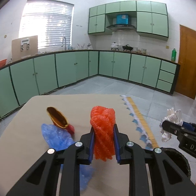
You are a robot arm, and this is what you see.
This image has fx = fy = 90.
Please report the distance between the lens and the surface at 67,82.
1: 1.16 m 2: 1.87 m
-> 2
how far away is the crumpled blue plastic bag located at 55,135 from the camera in this shot
1: 0.03 m 2: 0.16 m 3: 0.07 m
-> 2
Depth estimate for the surface at 26,108, please.
1: 0.10 m 2: 0.19 m 3: 0.05 m 4: 0.35 m
-> 4
Tell me how much more distant the surface at 125,47 is than the surface at 59,64.
1: 0.73 m 2: 1.13 m 3: 0.47 m
-> 3
Camera distance of the surface at 111,83?
1: 1.08 m 2: 2.15 m
-> 2
Tell me the distance between the surface at 122,74 and the surface at 78,82.
1: 1.67 m 2: 1.10 m
-> 2
